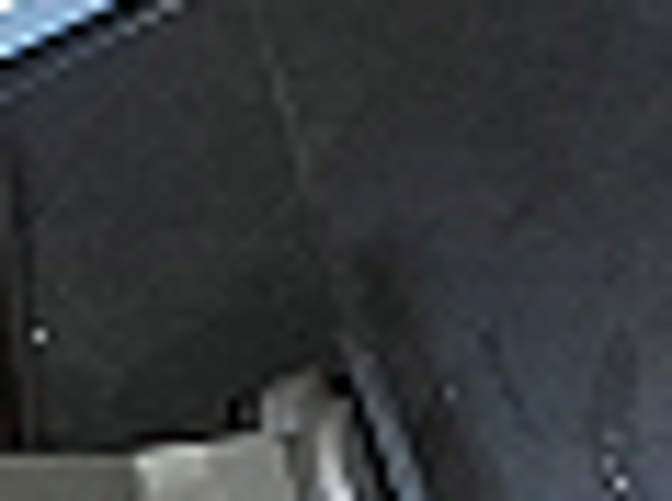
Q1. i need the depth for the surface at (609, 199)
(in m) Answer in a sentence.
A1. Relative to the camera, the surface at (609, 199) sits at a depth of 0.412 metres.

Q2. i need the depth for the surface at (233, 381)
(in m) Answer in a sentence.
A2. Relative to the camera, the surface at (233, 381) sits at a depth of 0.462 metres.

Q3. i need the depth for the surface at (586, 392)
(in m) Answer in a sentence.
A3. Relative to the camera, the surface at (586, 392) sits at a depth of 0.393 metres.

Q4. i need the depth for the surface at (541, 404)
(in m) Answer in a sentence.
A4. Relative to the camera, the surface at (541, 404) sits at a depth of 0.396 metres.

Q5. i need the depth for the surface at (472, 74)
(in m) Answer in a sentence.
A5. Relative to the camera, the surface at (472, 74) sits at a depth of 0.446 metres.

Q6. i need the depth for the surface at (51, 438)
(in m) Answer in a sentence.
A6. Relative to the camera, the surface at (51, 438) sits at a depth of 0.481 metres.

